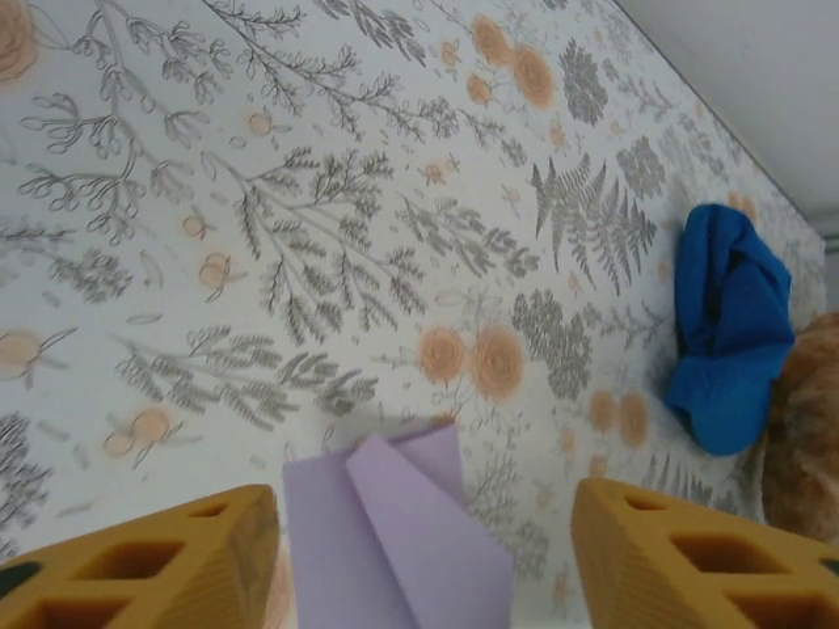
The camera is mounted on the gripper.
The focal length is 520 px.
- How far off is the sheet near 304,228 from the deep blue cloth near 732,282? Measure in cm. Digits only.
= 34.0
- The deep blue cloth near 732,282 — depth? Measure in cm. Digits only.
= 39.7
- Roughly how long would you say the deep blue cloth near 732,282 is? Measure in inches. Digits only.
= 7.8
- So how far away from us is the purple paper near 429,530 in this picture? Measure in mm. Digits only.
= 225
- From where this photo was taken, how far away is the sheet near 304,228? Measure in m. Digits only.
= 0.229
